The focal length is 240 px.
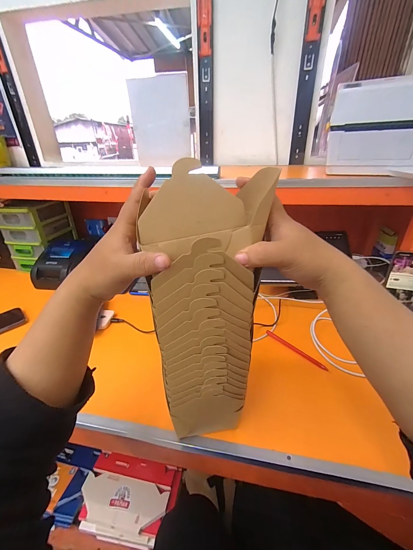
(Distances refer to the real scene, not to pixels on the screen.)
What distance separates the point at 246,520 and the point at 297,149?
1.104 meters

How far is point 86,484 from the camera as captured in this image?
82.2cm

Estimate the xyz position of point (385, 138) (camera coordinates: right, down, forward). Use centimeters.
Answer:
(33.8, -25.9, 45.9)

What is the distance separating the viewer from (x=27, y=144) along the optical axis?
0.912 metres

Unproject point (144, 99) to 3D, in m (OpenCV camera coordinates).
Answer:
(-0.152, -0.430, 0.592)

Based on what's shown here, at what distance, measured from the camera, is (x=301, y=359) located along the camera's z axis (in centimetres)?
48.5

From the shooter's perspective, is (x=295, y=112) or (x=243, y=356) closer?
(x=243, y=356)

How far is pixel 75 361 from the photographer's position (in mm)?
244

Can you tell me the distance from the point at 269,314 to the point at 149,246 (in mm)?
454

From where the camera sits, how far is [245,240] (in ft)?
0.735

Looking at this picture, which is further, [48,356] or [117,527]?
[117,527]

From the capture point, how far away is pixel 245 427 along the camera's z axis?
43.6 cm

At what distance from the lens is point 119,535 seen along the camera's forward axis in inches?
28.33

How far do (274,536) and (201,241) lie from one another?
2.851 feet

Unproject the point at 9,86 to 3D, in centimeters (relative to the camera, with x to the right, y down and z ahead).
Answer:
(-67.1, -64.4, 82.8)

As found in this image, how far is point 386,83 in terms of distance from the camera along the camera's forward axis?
43.6 cm

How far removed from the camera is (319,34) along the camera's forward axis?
24.15 inches

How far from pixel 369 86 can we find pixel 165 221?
506 millimetres

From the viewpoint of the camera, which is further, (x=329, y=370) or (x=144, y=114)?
(x=144, y=114)

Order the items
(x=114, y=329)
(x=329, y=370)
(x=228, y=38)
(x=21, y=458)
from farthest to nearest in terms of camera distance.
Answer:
(x=228, y=38)
(x=114, y=329)
(x=329, y=370)
(x=21, y=458)

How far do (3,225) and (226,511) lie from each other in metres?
1.111

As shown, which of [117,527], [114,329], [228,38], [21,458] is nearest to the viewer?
[21,458]

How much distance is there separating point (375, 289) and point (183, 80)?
0.612 m
